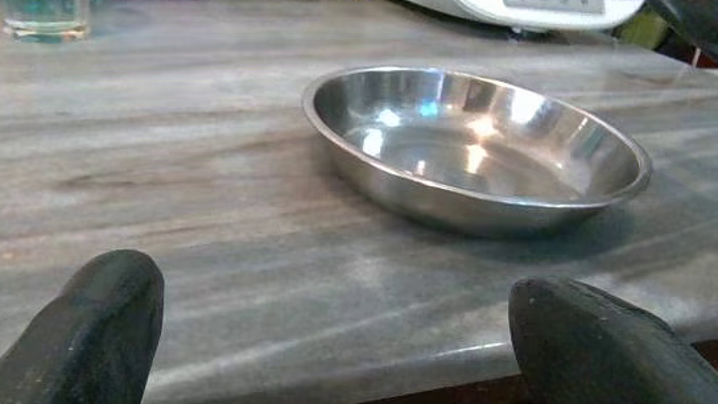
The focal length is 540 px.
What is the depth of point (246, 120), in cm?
27.4
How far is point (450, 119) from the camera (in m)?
0.285
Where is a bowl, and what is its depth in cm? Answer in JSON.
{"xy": [473, 155], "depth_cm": 25.7}
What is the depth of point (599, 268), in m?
0.198
